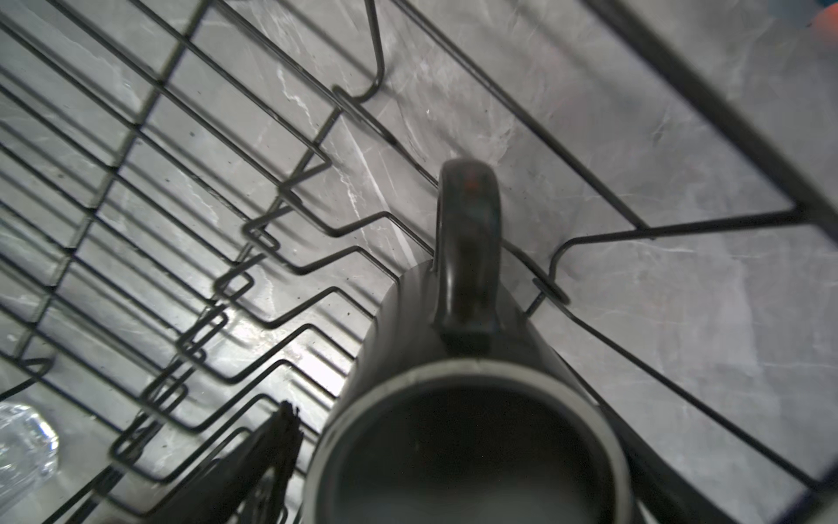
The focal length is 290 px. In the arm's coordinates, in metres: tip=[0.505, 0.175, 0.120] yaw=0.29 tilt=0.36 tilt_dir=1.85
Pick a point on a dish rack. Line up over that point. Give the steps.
Dish rack: pixel (167, 391)
Going straight down, the gripper lands at: (434, 318)
Gap right in the image ≈ -0.179 m
Gap up in the image ≈ -0.046 m
Image right, in the arm's axes = (cos(yaw), sin(yaw)) = (cos(0.29), sin(0.29)) = (0.958, 0.286)
Image up, in the arm's axes = (-sin(yaw), cos(yaw)) = (-0.286, 0.958)
Move = gap right × image right + gap up × image up = -0.179 × (0.958, 0.286) + (-0.046) × (-0.286, 0.958) = (-0.158, -0.095) m
Target = tip + move = (0.505, 0.175) + (-0.158, -0.095) = (0.347, 0.080) m
Length of the move = √((-0.158)² + (-0.095)²) = 0.184 m
Lined up before moving (within 0.02 m)? 0.184 ≥ 0.02, so no
